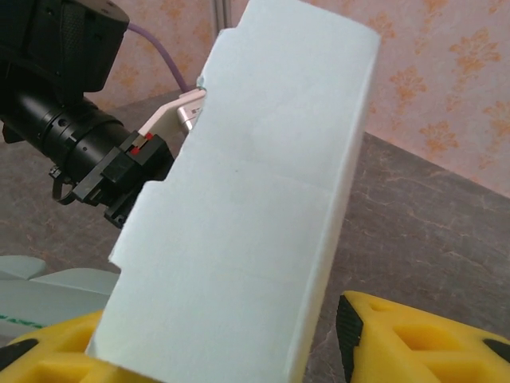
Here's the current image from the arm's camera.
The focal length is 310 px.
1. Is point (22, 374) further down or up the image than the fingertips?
down
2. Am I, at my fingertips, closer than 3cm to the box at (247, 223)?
no
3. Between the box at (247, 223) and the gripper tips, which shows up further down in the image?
the gripper tips
